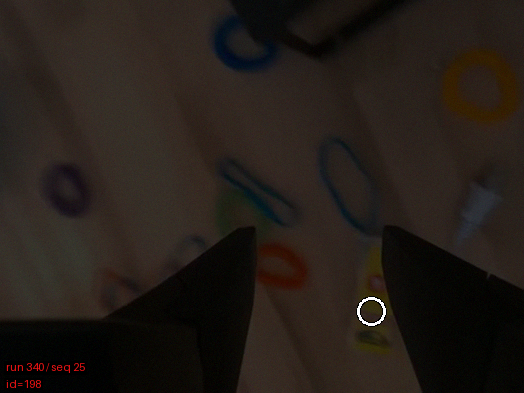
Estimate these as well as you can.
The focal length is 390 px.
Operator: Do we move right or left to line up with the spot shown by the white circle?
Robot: Right
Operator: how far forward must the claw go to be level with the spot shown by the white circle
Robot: 15.3 centimetres
